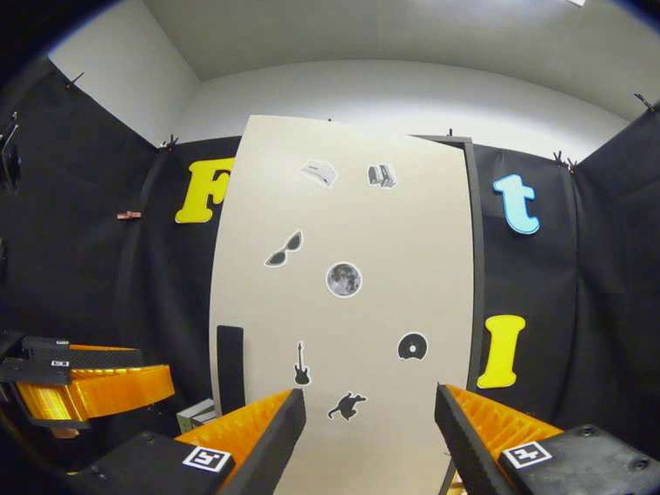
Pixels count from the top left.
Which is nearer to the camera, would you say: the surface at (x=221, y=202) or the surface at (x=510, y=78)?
surface at (x=221, y=202)
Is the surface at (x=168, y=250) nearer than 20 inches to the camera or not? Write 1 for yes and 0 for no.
0
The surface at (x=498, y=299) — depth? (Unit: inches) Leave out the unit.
30.6
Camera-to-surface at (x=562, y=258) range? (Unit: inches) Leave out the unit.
30.5
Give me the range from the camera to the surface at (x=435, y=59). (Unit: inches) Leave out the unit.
51.3
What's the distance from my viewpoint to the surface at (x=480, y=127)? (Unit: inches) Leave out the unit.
42.8
